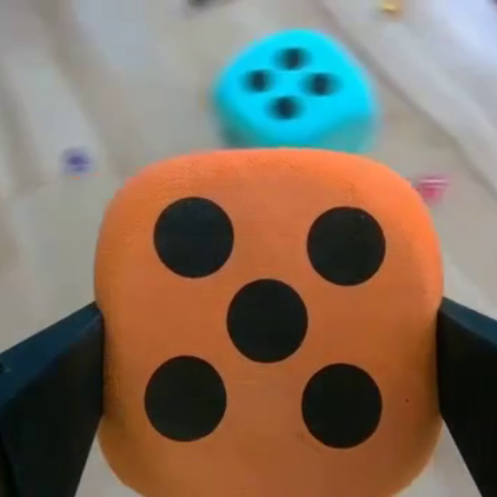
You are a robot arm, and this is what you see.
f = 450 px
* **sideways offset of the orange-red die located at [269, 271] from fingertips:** 0.3 cm left
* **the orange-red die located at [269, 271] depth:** 9.4 cm
